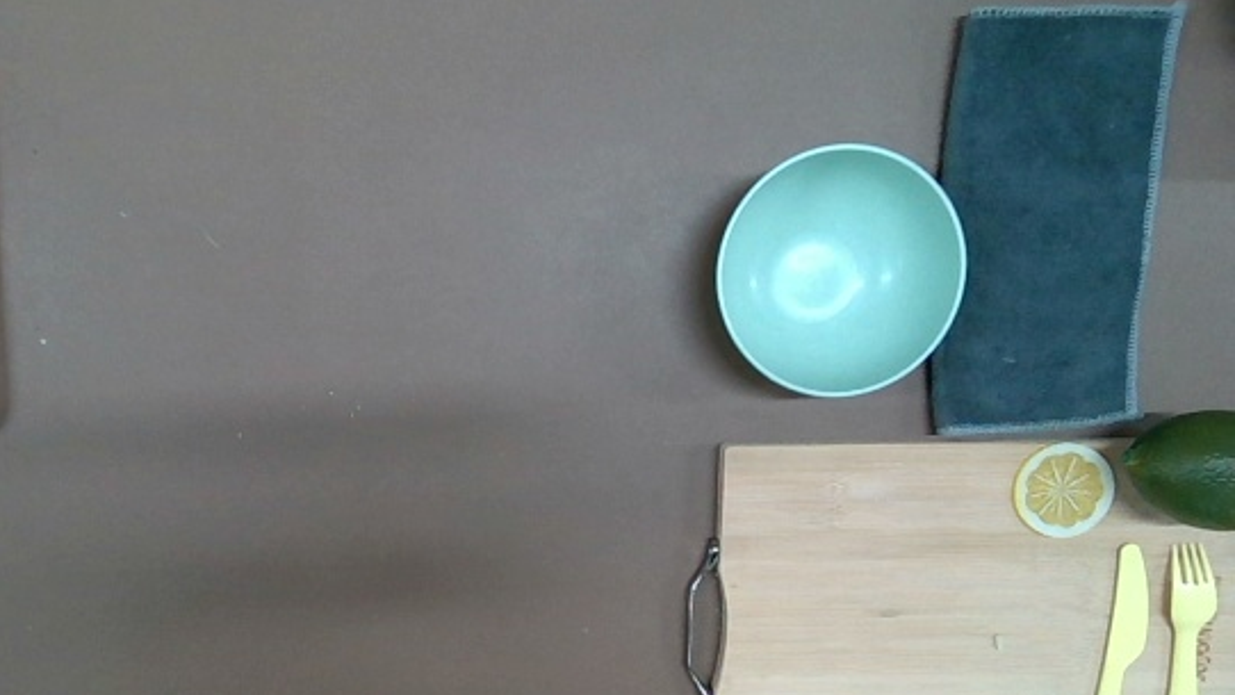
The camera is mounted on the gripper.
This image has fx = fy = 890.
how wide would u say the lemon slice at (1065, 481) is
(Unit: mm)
59

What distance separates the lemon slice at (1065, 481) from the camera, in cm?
52.6

